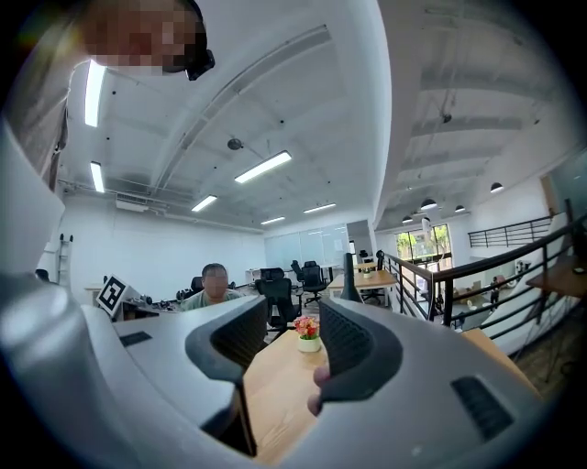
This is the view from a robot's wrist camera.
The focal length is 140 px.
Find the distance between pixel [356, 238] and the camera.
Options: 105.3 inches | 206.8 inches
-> 206.8 inches
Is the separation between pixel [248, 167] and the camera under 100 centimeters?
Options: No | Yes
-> No
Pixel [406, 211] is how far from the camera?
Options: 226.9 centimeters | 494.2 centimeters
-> 494.2 centimeters
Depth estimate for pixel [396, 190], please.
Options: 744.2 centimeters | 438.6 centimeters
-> 438.6 centimeters
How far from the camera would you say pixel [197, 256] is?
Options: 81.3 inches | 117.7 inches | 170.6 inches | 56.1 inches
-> 170.6 inches
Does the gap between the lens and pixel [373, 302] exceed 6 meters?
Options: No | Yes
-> No
